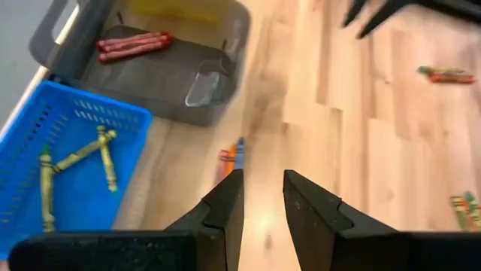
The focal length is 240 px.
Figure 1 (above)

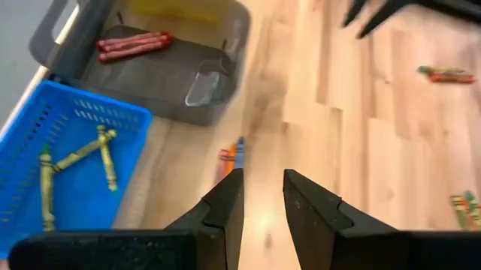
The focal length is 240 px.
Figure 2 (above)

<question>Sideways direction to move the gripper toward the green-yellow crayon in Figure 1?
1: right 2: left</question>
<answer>2</answer>
